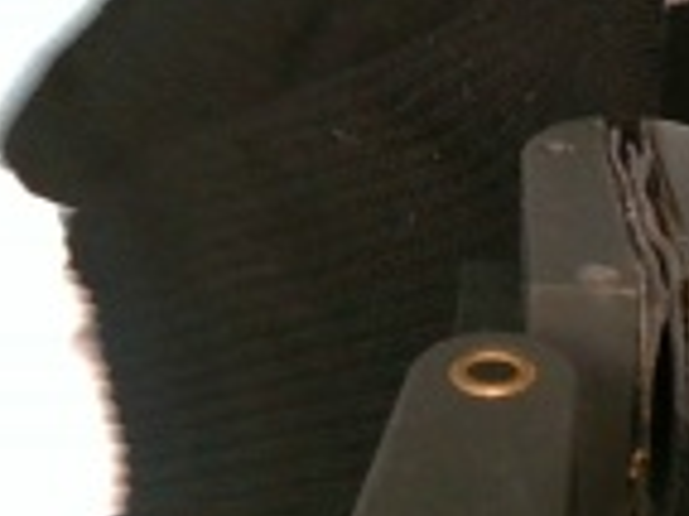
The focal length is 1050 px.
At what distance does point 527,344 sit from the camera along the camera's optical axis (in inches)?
3.01

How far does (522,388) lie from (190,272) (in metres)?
0.122

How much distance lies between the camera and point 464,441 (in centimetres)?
6.8

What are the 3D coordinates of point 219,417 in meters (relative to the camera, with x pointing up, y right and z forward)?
(-0.026, -0.020, 0.183)

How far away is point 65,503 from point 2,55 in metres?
0.088

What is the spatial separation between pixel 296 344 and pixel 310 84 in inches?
1.83

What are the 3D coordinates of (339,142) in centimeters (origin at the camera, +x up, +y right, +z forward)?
(2.0, 0.0, 18.1)

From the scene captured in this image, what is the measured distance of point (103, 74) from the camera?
208mm

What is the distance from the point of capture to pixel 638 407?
82 millimetres

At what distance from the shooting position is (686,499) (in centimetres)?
8.0

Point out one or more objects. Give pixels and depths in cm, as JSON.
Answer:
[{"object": "black sock", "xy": [349, 190], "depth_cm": 17.9}]

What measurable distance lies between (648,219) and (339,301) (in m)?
0.091

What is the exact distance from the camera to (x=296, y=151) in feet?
0.603

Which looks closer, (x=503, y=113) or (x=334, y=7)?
(x=503, y=113)

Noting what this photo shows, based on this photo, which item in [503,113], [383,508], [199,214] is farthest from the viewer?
[199,214]

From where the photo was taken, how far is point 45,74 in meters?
0.214

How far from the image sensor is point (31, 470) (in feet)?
0.686

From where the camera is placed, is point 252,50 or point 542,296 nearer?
point 542,296
